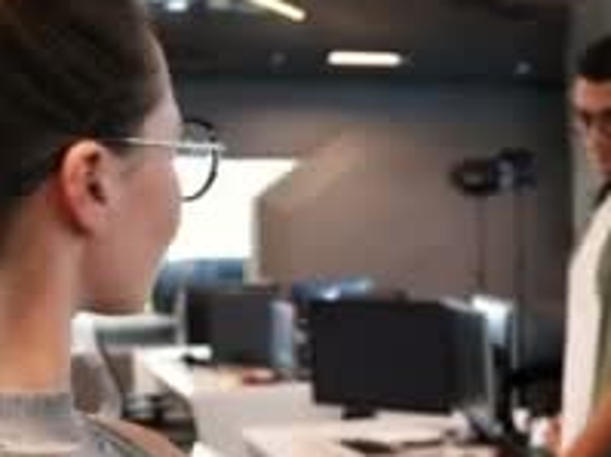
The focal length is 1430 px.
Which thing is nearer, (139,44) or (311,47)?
(139,44)

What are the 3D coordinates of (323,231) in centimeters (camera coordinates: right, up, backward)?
(18, -3, -1327)

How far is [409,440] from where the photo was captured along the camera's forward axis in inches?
165

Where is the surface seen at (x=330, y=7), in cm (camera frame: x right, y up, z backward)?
(16, 134, -881)

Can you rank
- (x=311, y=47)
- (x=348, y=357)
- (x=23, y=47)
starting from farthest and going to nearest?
1. (x=311, y=47)
2. (x=348, y=357)
3. (x=23, y=47)

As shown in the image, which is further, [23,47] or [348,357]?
[348,357]

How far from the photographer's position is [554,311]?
4.61 metres

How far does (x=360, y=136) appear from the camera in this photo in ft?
43.2

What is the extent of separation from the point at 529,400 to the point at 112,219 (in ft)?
12.1

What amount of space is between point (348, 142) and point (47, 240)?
40.5ft

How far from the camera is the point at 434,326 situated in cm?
426

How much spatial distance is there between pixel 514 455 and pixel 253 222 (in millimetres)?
9375

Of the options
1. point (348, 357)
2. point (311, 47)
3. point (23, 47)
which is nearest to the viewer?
point (23, 47)

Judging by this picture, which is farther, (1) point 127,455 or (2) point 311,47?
(2) point 311,47

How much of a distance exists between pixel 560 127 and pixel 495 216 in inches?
41.5

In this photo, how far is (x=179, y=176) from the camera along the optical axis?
34.3 inches

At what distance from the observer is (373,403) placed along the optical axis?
448cm

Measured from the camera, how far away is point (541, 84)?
1337cm

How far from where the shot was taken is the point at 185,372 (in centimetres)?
680

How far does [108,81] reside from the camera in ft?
2.64

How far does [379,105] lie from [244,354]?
21.7ft

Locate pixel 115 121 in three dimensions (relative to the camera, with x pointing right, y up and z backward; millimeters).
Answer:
(-103, 58, -812)

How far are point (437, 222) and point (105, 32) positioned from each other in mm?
12770
